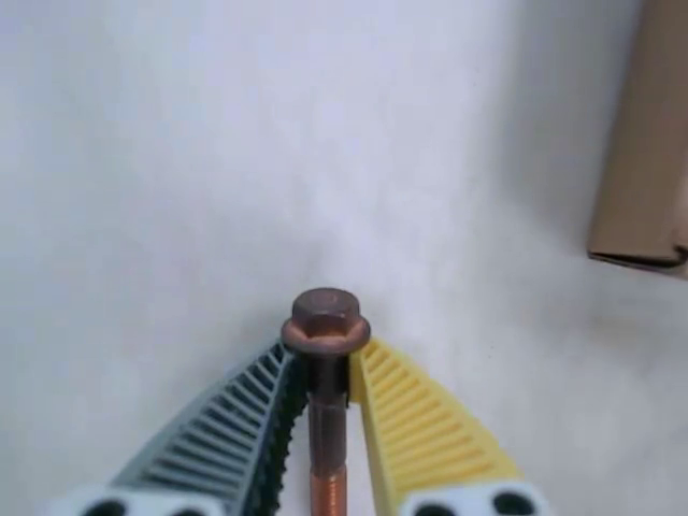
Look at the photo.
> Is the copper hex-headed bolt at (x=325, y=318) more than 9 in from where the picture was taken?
No.
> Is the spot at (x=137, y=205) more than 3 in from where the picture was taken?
Yes.
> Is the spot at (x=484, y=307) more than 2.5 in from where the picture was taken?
Yes.
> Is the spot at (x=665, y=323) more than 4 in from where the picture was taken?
Yes.
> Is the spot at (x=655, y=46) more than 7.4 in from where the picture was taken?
No.
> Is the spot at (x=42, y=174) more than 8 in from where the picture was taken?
No.
